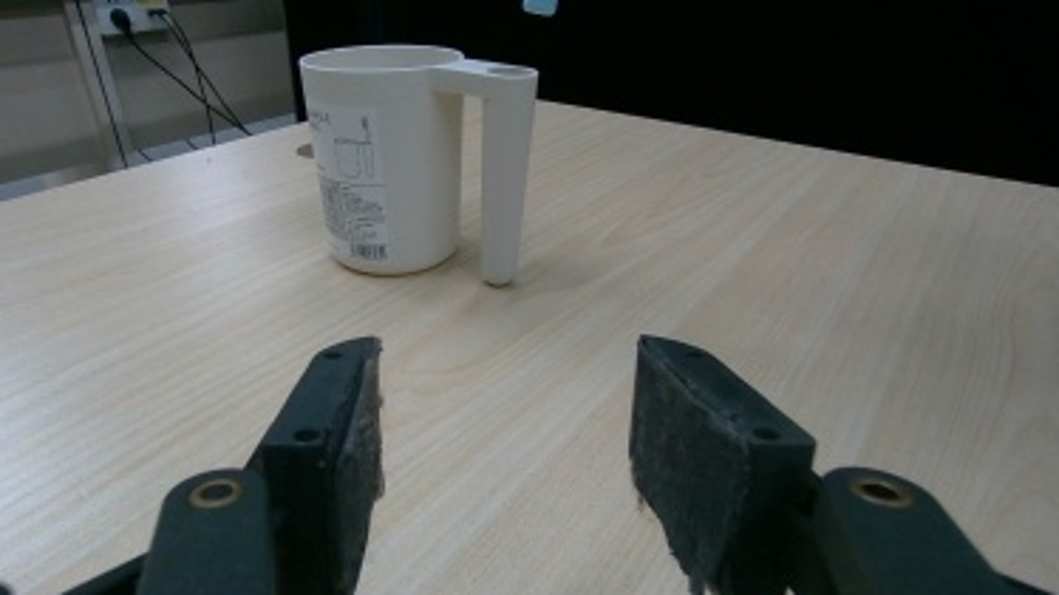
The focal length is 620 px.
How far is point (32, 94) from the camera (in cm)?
135.5
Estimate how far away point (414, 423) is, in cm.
21.9
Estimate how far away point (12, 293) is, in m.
0.297
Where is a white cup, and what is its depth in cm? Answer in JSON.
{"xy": [386, 92], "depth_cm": 25.8}
